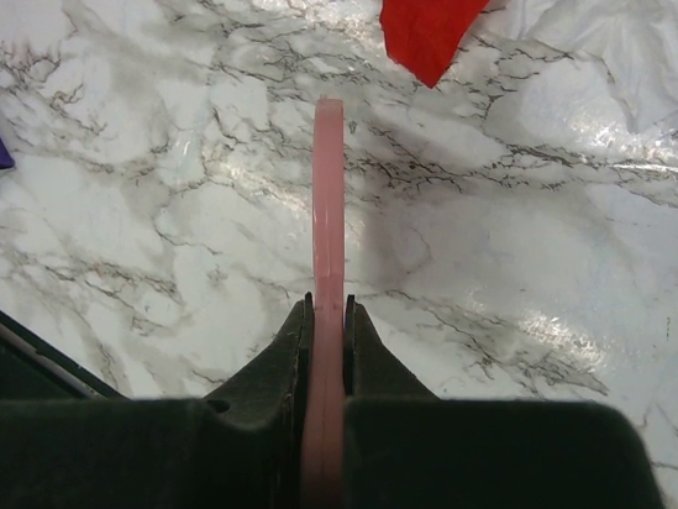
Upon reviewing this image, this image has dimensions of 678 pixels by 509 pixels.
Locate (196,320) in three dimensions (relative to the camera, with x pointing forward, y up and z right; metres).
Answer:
(0.354, -0.048, -0.103)

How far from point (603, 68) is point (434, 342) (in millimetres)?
174

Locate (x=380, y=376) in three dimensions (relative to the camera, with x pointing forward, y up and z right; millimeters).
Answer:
(86, -22, 8)

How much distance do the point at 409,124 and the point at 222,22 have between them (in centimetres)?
13.1

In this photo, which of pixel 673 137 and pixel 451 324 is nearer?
pixel 673 137

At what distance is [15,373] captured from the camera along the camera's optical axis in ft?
1.445

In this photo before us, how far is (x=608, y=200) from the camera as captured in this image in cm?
24.3

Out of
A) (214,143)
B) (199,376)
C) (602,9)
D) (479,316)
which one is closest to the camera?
(602,9)

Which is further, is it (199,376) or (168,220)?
(199,376)

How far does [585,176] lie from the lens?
24.4 centimetres

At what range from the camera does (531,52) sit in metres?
0.240

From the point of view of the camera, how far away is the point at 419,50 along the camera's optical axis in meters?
0.253

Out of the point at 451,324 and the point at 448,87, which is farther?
the point at 451,324

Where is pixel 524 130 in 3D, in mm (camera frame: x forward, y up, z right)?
(249, 65, 97)

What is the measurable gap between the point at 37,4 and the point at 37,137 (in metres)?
0.092

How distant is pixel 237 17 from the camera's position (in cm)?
28.9

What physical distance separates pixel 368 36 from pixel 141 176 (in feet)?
0.602

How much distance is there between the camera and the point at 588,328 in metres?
0.262

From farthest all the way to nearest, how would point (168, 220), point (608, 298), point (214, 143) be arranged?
point (168, 220)
point (214, 143)
point (608, 298)

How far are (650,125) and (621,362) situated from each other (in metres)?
0.126

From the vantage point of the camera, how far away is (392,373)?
0.286 ft

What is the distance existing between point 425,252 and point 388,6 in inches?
5.31

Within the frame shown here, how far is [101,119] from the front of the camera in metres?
0.341
